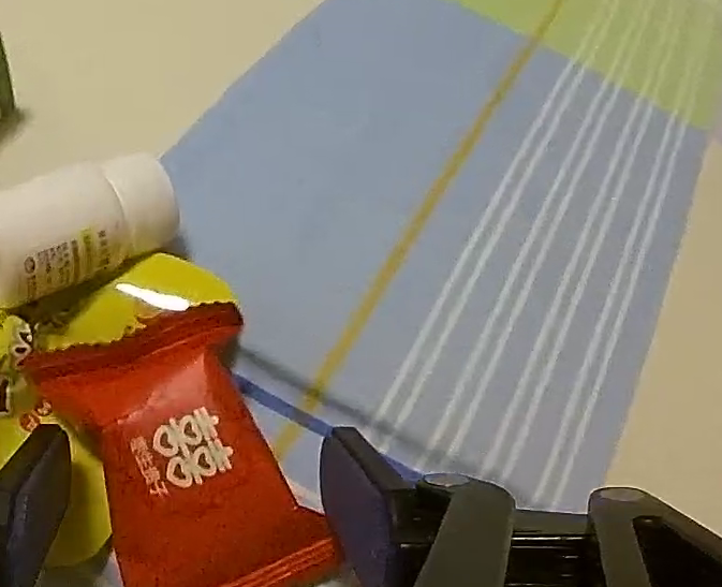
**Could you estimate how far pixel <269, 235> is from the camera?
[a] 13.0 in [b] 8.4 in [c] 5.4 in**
[b]

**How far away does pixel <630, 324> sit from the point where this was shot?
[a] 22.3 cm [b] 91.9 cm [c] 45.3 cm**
[a]

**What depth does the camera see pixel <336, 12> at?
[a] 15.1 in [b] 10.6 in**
[b]

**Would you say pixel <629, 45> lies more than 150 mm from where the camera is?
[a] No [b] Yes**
[b]

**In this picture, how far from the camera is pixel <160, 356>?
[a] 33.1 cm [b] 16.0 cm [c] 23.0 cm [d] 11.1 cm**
[b]

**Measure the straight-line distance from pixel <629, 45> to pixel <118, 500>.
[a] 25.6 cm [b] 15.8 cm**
[a]

